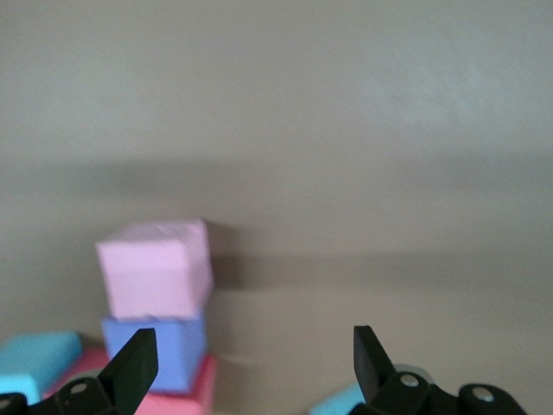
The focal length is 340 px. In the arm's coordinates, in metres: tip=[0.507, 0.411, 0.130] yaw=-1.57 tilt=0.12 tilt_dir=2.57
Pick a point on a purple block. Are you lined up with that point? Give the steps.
Purple block: pixel (179, 339)
Going straight down, the gripper lands at: (274, 244)
Error right in the picture ~ -0.070 m
Error up in the picture ~ -0.057 m
Picture right, in the arm's axes = (cos(yaw), sin(yaw)) = (cos(-1.57), sin(-1.57)) = (0.001, -1.000)
Picture up, in the arm's axes = (-sin(yaw), cos(yaw)) = (1.000, 0.001)
Move = error right * picture right + error up * picture up = -0.070 * (0.001, -1.000) + (-0.057) * (1.000, 0.001) = (-0.057, 0.070) m
New position = tip + move = (0.507, 0.411) + (-0.057, 0.070) = (0.450, 0.481) m
Distance to move = sqrt((-0.057)**2 + 0.070**2) = 0.090 m
Lined up (within 0.02 m)? 0.090 >= 0.02, so no
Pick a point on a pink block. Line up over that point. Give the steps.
Pink block: pixel (154, 263)
Going straight down, the gripper lands at: (274, 244)
Error right in the picture ~ -0.081 m
Error up in the picture ~ 0.006 m (as if seen from straight overhead; perspective puts the point's pixel below the landing spot)
Picture right, in the arm's axes = (cos(yaw), sin(yaw)) = (cos(-1.57), sin(-1.57)) = (0.001, -1.000)
Picture up, in the arm's axes = (-sin(yaw), cos(yaw)) = (1.000, 0.001)
Move = error right * picture right + error up * picture up = -0.081 * (0.001, -1.000) + 0.006 * (1.000, 0.001) = (0.006, 0.081) m
New position = tip + move = (0.507, 0.411) + (0.006, 0.081) = (0.513, 0.492) m
Distance to move = sqrt(0.006**2 + 0.081**2) = 0.081 m
Lined up before moving (within 0.02 m)? 0.081 >= 0.02, so no
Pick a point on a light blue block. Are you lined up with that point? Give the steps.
Light blue block: pixel (35, 359)
Going straight down, the gripper lands at: (274, 244)
Error right in the picture ~ -0.201 m
Error up in the picture ~ -0.089 m
Picture right, in the arm's axes = (cos(yaw), sin(yaw)) = (cos(-1.57), sin(-1.57)) = (0.001, -1.000)
Picture up, in the arm's axes = (-sin(yaw), cos(yaw)) = (1.000, 0.001)
Move = error right * picture right + error up * picture up = -0.201 * (0.001, -1.000) + (-0.089) * (1.000, 0.001) = (-0.089, 0.201) m
New position = tip + move = (0.507, 0.411) + (-0.089, 0.201) = (0.418, 0.612) m
Distance to move = sqrt((-0.089)**2 + 0.201**2) = 0.220 m
Lined up (within 0.02 m)? 0.220 >= 0.02, so no
